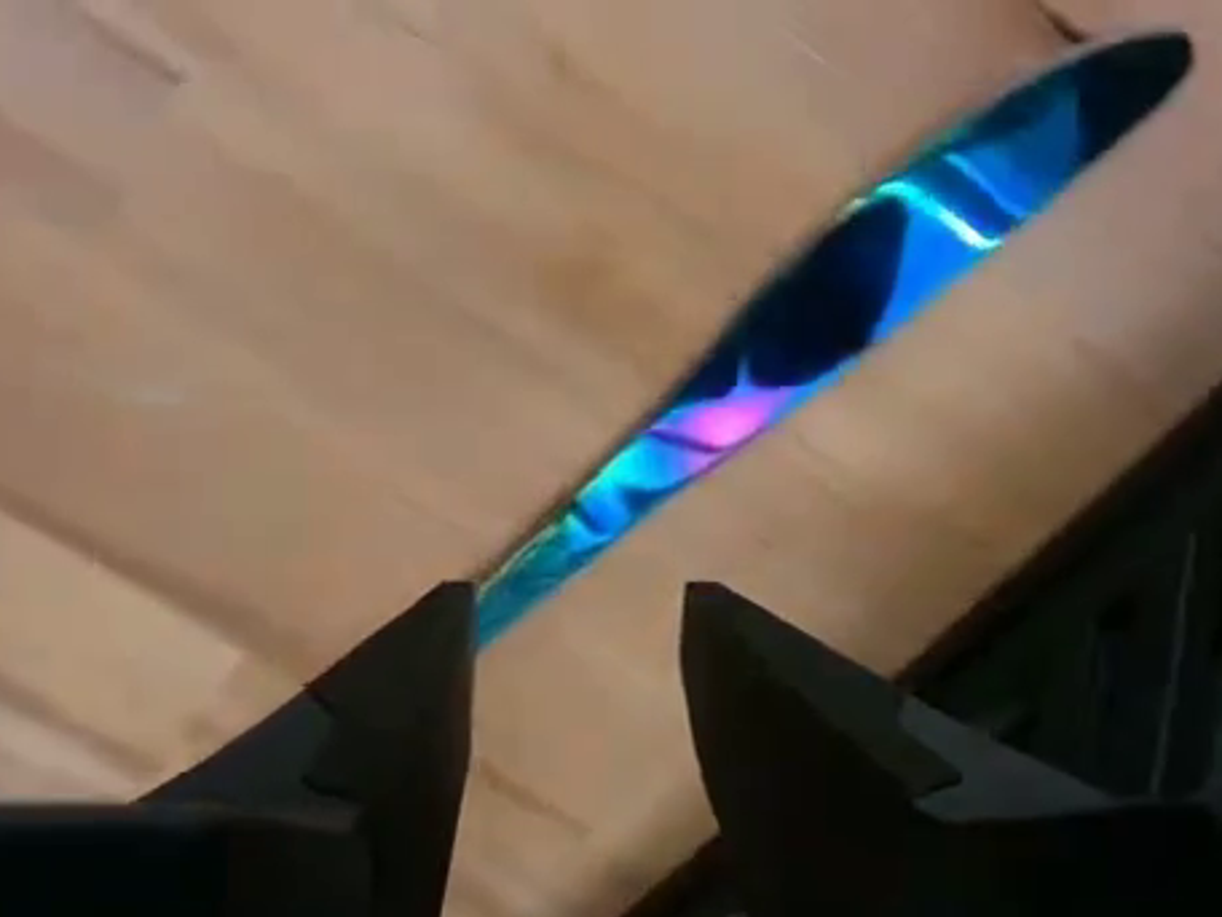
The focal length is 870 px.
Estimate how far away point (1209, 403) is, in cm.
14.9
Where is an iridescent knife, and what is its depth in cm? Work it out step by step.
Location: (872, 229)
Edge pixels: (779, 274), (852, 363)
Apparent size = sqrt((852 - 779)**2 + (363 - 274)**2) = 115 px
True size ~ 2.0 cm
Distance = focal length * true size / apparent size = 870 * 2.0 / 115 = 15.1 cm
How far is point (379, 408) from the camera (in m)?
0.16
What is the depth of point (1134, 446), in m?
0.15
